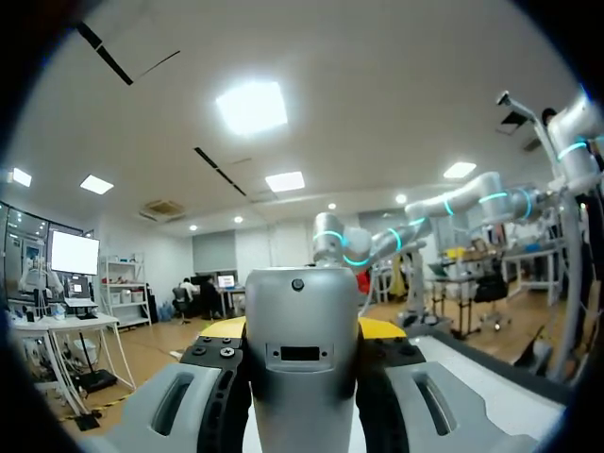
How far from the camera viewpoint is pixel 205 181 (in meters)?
2.876

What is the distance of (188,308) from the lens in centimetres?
421.3

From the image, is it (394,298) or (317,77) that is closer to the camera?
(317,77)

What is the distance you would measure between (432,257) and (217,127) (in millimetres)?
5763

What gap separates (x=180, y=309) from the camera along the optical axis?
12.812ft

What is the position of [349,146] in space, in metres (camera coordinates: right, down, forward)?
(0.598, -1.206, 2.554)

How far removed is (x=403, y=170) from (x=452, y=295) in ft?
8.521

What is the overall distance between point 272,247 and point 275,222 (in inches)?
27.37

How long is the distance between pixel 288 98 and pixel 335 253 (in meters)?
1.715

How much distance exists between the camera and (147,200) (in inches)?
114.64

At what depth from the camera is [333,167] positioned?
3104mm

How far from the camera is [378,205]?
503.6 centimetres

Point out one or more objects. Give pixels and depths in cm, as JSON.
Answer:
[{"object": "probe", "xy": [302, 378], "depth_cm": 6.8}]

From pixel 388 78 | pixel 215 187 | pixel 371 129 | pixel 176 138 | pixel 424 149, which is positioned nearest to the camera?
pixel 388 78

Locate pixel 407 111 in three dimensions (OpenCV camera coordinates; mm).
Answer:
(1176, -1423, 1804)

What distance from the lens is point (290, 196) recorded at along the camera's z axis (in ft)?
13.350

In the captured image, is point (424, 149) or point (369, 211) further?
point (369, 211)

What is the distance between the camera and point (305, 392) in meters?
0.066
